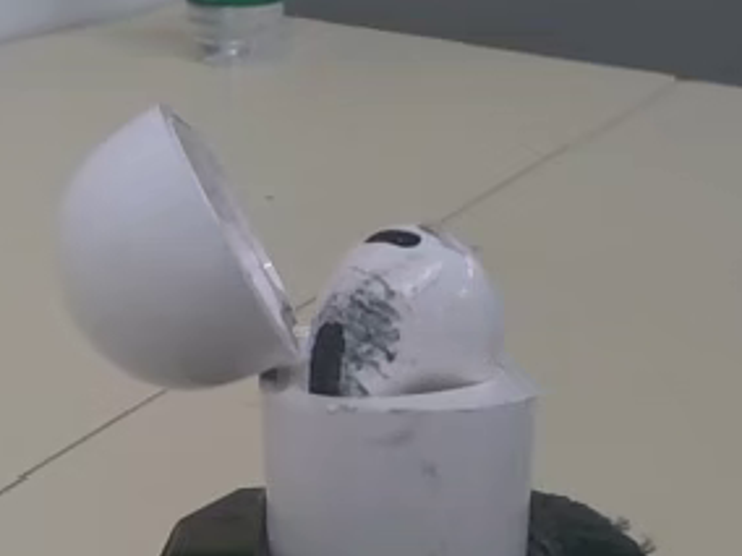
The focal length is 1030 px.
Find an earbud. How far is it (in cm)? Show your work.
Location: (408, 324)
Edge pixels: (320, 311), (497, 311)
Span in the image = 497 - 320 = 177 px
Physical span ≈ 1.3 cm
Distance from the camera = focal length * physical span / span in the image = 1030 * 1.3 / 177 = 7.6 cm
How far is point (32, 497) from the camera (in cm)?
26.1
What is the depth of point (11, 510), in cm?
25.6
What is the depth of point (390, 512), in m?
0.072
